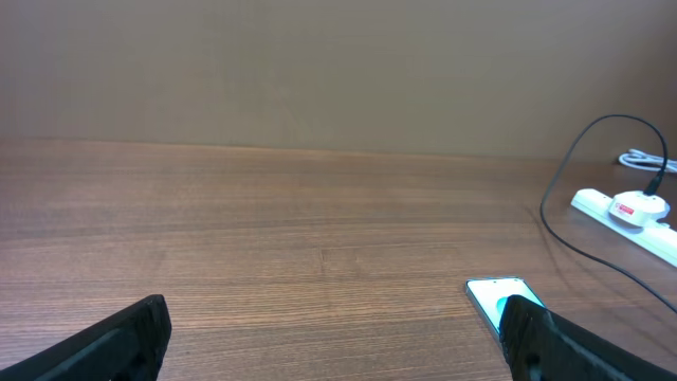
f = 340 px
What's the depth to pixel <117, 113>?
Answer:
It's 54.2 cm away.
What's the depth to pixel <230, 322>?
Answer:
It's 28.8 cm away.
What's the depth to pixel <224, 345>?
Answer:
It's 26.9 cm away.
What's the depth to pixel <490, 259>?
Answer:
It's 40.2 cm away.
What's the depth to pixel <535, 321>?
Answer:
It's 8.0 cm away.
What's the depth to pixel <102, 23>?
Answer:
It's 47.9 cm away.
